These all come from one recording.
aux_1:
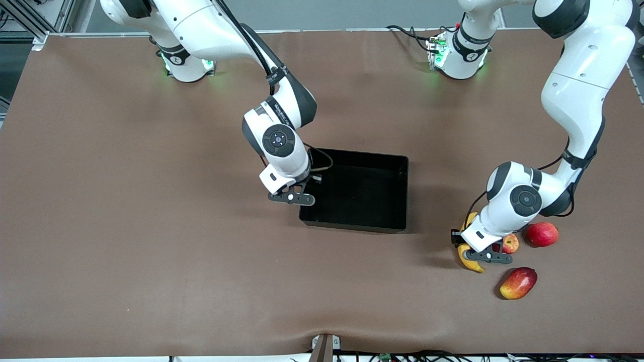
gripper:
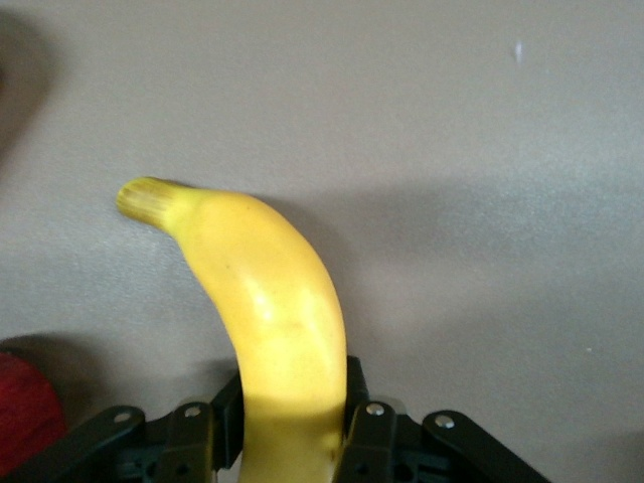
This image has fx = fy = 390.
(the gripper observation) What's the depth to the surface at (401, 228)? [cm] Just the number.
15.6
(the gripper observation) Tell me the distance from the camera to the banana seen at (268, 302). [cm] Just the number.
11.9
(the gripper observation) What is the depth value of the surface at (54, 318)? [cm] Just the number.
15.6
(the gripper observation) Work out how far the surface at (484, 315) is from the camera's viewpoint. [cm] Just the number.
15.7
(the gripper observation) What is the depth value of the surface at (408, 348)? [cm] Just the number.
15.7
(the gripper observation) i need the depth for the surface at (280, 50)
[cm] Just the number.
15.5
